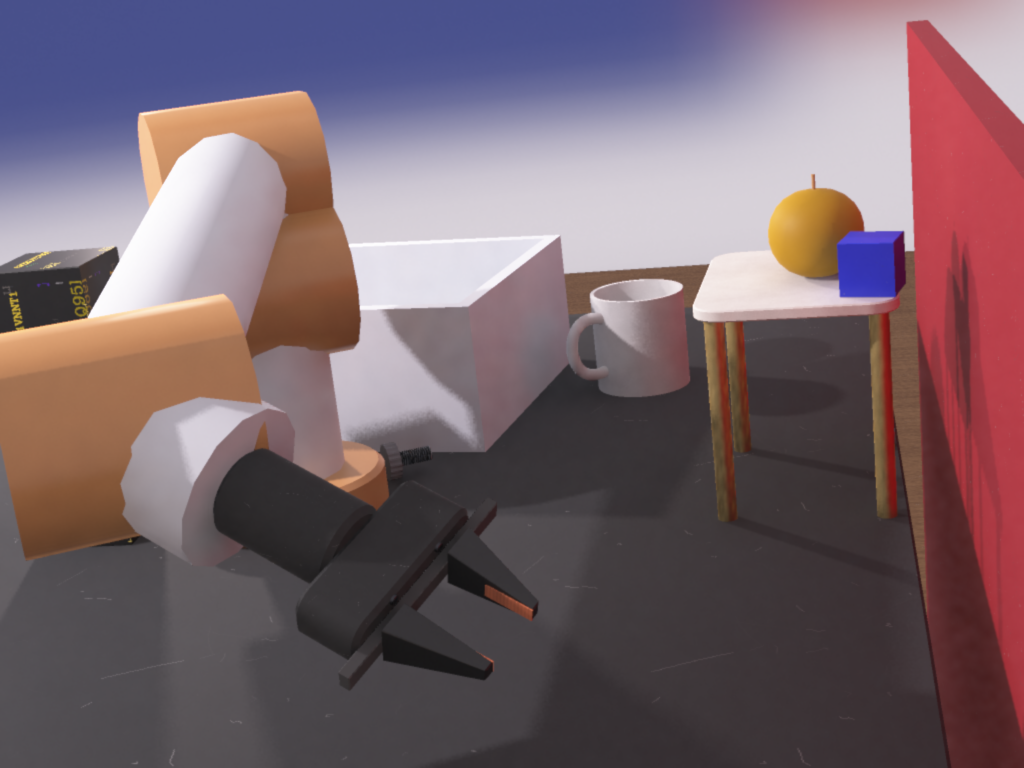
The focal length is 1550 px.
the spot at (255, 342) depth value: 1063 mm
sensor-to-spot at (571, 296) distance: 5581 mm
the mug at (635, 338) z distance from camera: 1323 mm
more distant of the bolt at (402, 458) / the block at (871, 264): The bolt
